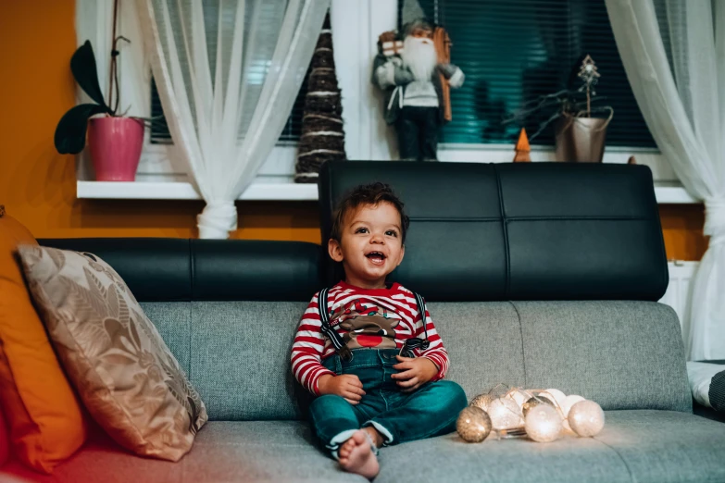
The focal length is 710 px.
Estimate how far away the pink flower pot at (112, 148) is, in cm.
232.8
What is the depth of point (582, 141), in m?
2.531
